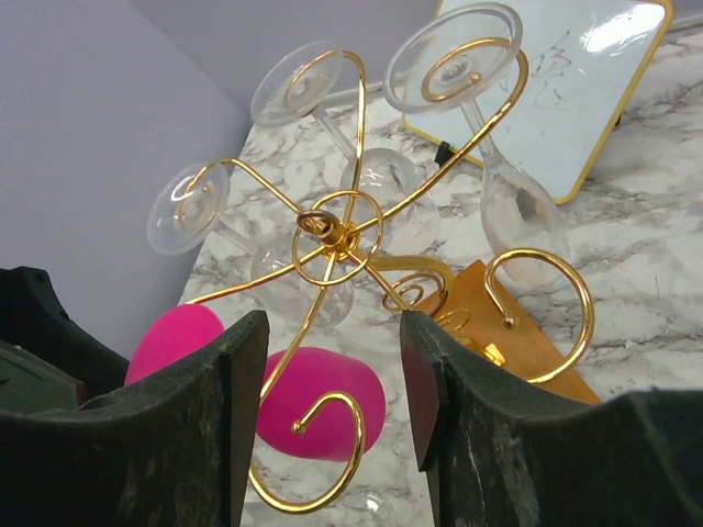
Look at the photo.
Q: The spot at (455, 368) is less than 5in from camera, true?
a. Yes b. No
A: a.
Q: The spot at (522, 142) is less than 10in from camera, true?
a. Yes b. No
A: b.
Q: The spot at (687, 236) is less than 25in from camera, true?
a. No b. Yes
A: b.
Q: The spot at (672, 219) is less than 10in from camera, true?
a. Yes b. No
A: b.
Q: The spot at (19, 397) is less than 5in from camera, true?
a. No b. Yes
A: a.
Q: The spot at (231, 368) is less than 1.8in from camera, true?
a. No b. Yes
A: a.
